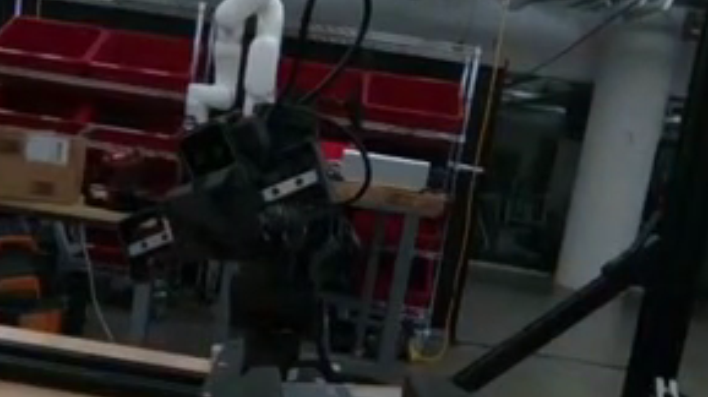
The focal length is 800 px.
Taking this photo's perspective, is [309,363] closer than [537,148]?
Yes

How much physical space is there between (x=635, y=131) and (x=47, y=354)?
16.167ft

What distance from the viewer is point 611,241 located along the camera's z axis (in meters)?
5.209

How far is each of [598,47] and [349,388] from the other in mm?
4855

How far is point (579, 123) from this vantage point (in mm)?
5228

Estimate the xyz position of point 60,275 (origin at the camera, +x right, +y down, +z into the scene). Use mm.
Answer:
(-1112, 290, 2900)

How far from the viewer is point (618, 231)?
521.7 cm

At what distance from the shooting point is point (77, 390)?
75.4 cm

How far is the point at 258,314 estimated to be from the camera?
0.744m

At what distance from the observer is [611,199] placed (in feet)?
17.119

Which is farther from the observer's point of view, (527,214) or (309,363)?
(527,214)

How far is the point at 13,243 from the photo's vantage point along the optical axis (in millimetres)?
2789

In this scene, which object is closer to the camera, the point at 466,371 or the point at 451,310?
the point at 466,371

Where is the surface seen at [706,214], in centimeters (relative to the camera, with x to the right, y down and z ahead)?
(31.8, 1.7, 75.0)

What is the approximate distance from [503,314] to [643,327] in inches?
154.41

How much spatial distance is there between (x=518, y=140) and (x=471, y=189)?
1245mm

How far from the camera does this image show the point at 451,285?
13.112 feet

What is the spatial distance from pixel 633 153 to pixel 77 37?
11.252 ft

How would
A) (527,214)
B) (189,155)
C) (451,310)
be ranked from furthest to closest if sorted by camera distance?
(527,214)
(451,310)
(189,155)

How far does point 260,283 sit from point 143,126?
3.160m

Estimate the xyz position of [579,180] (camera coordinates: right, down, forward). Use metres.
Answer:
(1.416, -0.103, 5.216)

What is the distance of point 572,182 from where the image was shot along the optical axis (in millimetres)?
5215

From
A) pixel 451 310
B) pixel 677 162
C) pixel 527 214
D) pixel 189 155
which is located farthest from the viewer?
pixel 527 214
